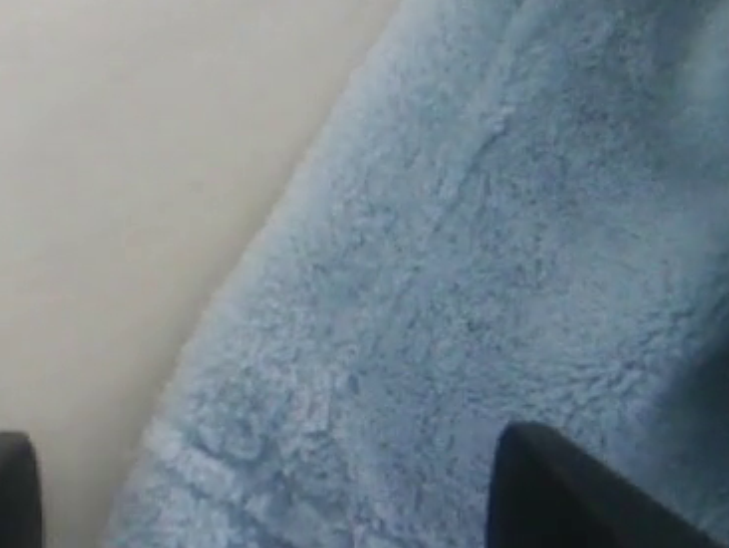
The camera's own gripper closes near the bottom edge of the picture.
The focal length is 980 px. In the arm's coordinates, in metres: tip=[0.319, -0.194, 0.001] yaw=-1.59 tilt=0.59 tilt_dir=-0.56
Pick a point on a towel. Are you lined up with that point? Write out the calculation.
Towel: pixel (594, 206)
Going straight down, the gripper lands at: (237, 529)
Offset right in the picture ≈ 0.059 m
Offset up in the picture ≈ 0.049 m
Picture right, in the arm's axes = (cos(yaw), sin(yaw)) = (cos(-1.59), sin(-1.59)) = (-0.019, -1.000)
Picture up, in the arm's axes = (-sin(yaw), cos(yaw)) = (1.000, -0.019)
Move = offset right × picture right + offset up × picture up = 0.059 × (-0.019, -1.000) + 0.049 × (1.000, -0.019) = (0.048, -0.060) m
Goal = tip + move = (0.319, -0.194) + (0.048, -0.060) = (0.367, -0.254) m
Distance to move = √(0.048² + (-0.060)²) = 0.077 m
Lined up (within 0.02 m)? 0.077 ≥ 0.02, so no
